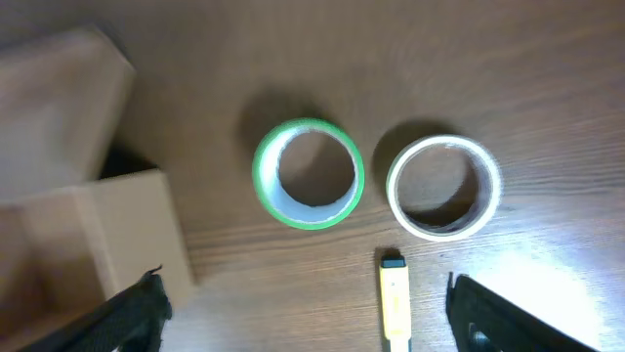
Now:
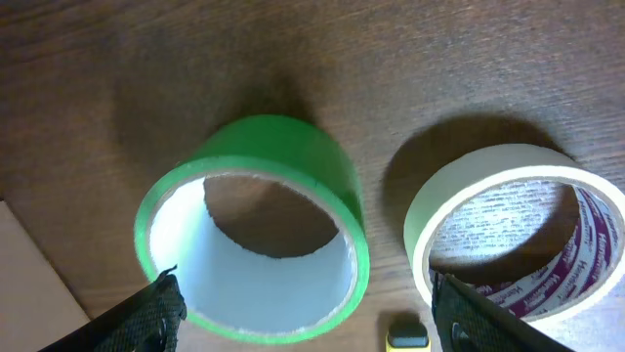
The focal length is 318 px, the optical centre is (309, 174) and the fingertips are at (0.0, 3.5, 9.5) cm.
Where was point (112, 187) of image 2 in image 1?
[228, 161]
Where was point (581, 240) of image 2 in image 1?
[480, 189]
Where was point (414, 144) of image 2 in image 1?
[388, 135]
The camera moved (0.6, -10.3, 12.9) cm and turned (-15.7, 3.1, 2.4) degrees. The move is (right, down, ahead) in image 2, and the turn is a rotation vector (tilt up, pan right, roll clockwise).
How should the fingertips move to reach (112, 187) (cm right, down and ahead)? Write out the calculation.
Same point in image 1: (228, 161)
Lens distortion: small
Without the rotation = (228, 161) rotated by (15.7, -3.1, -2.4) degrees = (202, 74)
Shift in y = 74 - 187 = -113 px
Pixels from centre = 74 - 174 = -100 px
Depth = (focal length * move down - pixels from centre * move ahead) / shift = (318 * (-10.3) - (-100) * 12.9) / (-113) = (-3275.4 - (-1290)) / (-113) = -1985.4 / (-113) = 17.6 cm
Right of the camera = (x - centre x) * depth / focal length = (112 - 309) * 17.6 / 318 = -10.9 cm
Down from the camera = (y - centre y) * depth / focal length = (187 - 174) * 17.6 / 318 = 0.7 cm
From the fingertips = (right, down, depth) - fingertips = (-10.9, 0.7, 17.6) - (0.0, 3.5, 9.5) = (-10.9, -2.8, 8.1) cm
Is that point where the fingertips would close? no
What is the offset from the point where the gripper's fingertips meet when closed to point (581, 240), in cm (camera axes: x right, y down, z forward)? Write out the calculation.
Same point in image 1: (480, 189)
Lens distortion: small
Without the rotation = (480, 189) rotated by (15.7, -3.1, -2.4) degrees = (461, 94)
Shift in y = 94 - 240 = -146 px
Pixels from centre = 94 - 174 = -80 px
Depth = (focal length * move down - pixels from centre * move ahead) / shift = (318 * (-10.3) - (-80) * 12.9) / (-146) = (-3275.4 - (-1032)) / (-146) = -2243.4 / (-146) = 15.4 cm
Right of the camera ~ 13.4 cm
Down from the camera ~ 3.2 cm
From the fingertips = (right, down, depth) - fingertips = (13.4, 3.2, 15.4) - (0.0, 3.5, 9.5) = (13.4, -0.3, 5.9) cm
Is that point where the fingertips would close? no
